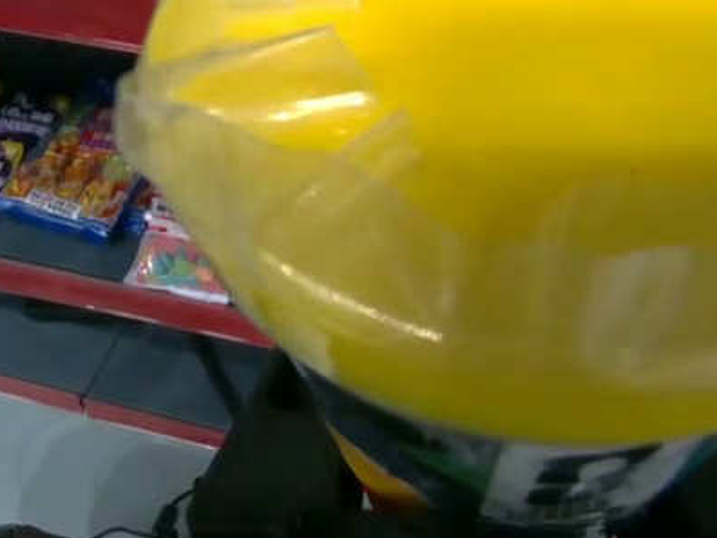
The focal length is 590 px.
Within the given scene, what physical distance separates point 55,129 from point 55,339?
1.554 feet

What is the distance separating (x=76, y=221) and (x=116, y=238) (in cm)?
4.7

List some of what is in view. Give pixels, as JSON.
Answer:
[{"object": "clear-wrapped tube", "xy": [574, 163]}]

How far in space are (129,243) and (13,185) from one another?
0.167 metres

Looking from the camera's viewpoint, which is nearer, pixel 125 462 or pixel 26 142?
pixel 26 142

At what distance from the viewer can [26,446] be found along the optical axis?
1158 mm

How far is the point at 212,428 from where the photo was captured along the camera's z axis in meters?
1.058

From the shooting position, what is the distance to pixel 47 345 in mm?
1159

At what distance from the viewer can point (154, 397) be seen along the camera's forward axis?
43.02 inches

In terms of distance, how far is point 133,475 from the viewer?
111.4cm

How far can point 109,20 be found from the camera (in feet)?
1.187

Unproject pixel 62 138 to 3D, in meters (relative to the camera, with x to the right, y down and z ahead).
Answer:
(-0.380, -0.170, 0.824)

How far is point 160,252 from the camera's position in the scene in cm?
74.0

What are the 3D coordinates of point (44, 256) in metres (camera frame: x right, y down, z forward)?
(-0.372, -0.016, 0.768)

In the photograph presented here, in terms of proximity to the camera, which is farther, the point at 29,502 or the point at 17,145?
the point at 29,502

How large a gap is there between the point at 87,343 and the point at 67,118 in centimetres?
46.6

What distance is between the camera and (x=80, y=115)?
84.2 cm
